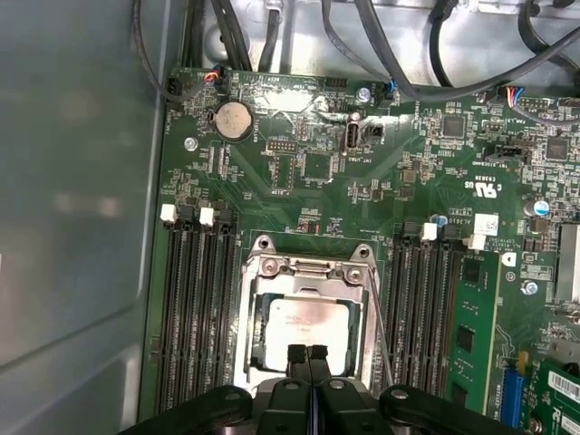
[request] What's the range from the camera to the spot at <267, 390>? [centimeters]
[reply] 11.3
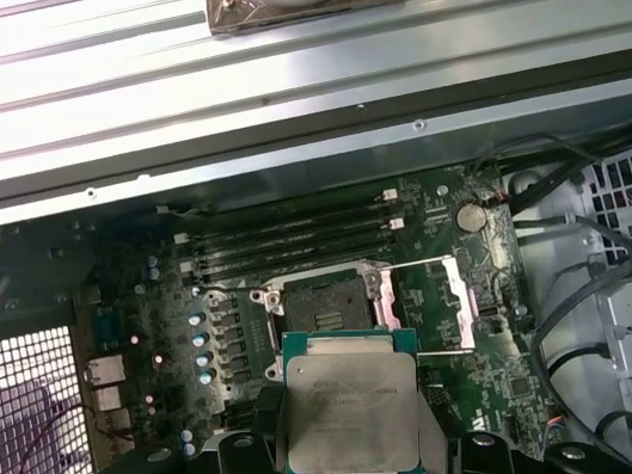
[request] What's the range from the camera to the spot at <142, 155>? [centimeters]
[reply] 19.5
